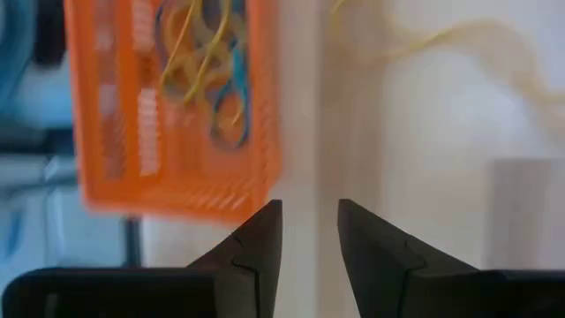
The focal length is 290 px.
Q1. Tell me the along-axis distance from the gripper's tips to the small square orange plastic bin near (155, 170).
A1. 87 mm forward.

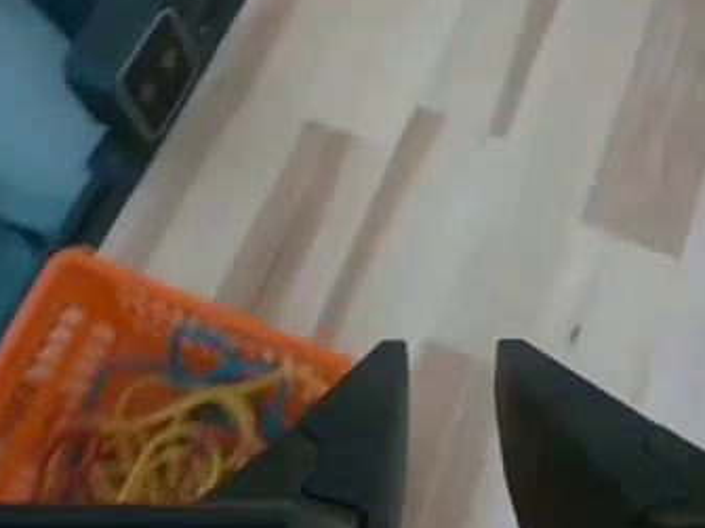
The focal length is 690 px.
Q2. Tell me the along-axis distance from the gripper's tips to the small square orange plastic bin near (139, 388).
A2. 131 mm forward.

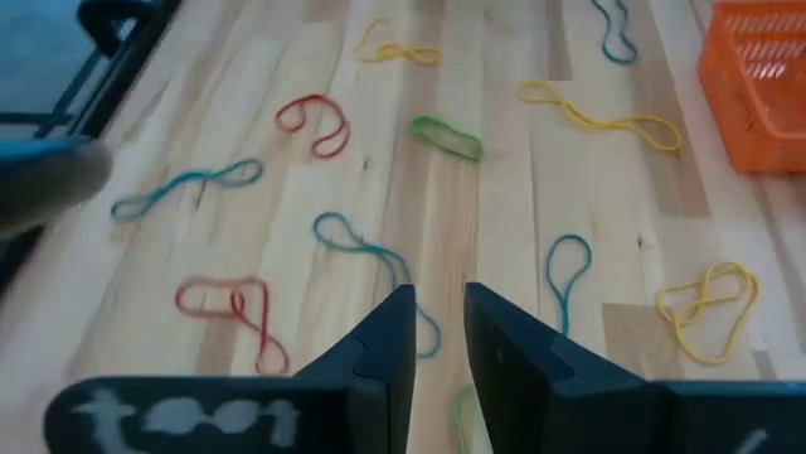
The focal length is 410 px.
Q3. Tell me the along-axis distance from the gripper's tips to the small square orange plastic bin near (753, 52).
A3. 302 mm forward.

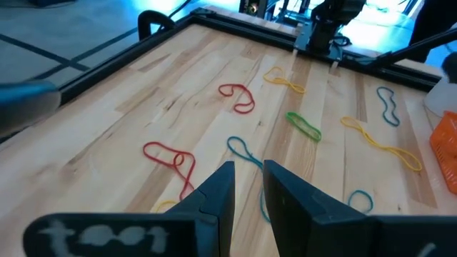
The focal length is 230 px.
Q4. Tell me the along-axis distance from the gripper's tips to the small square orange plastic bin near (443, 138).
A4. 264 mm forward.

